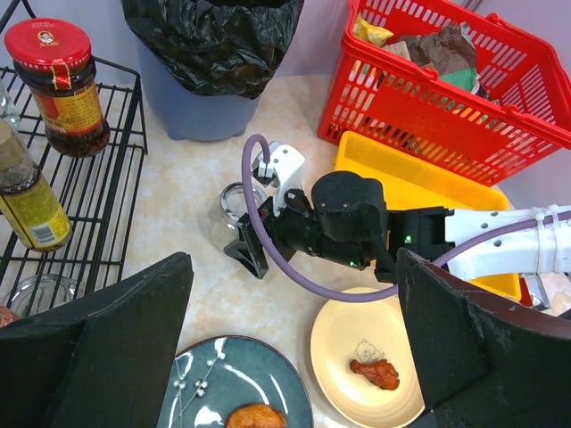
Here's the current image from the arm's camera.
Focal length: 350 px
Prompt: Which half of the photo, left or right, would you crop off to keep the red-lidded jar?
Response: right

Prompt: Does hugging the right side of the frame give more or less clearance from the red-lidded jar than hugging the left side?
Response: more

